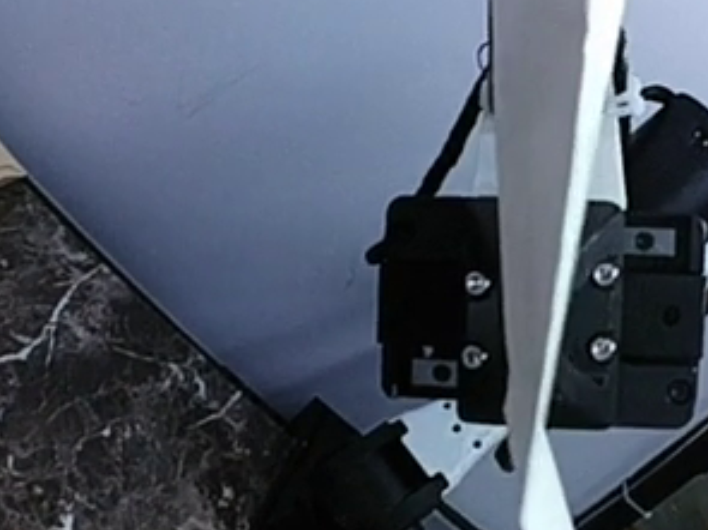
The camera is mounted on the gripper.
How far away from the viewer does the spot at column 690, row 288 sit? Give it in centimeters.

24.4

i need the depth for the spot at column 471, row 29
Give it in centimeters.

65.8

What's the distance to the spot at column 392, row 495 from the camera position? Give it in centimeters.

53.4

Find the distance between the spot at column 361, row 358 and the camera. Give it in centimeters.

78.0

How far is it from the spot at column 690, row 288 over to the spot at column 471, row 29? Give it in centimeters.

46.1

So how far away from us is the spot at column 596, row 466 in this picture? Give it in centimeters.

76.9

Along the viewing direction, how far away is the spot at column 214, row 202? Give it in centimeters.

76.1

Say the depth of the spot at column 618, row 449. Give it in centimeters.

75.8

